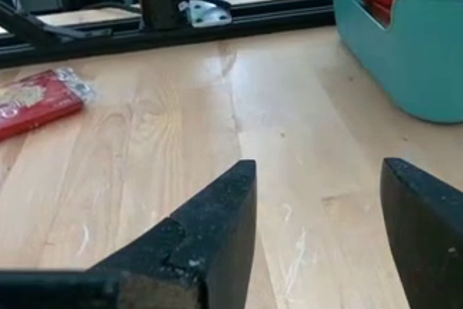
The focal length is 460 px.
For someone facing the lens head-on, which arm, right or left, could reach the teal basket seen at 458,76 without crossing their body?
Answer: left
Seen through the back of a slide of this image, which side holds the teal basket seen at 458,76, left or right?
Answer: left
